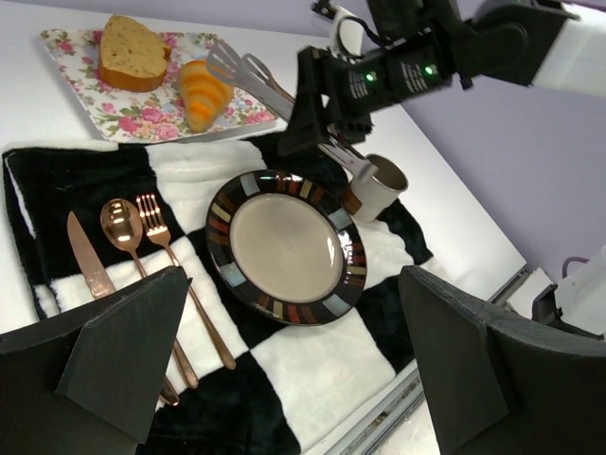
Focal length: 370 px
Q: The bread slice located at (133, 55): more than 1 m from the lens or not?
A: nope
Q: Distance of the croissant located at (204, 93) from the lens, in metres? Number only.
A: 0.532
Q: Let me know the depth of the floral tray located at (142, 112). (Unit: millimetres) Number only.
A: 508
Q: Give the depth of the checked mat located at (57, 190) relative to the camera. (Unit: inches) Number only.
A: 14.9
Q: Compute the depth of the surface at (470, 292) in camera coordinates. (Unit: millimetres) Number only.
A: 636
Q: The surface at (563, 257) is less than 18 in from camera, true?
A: nope
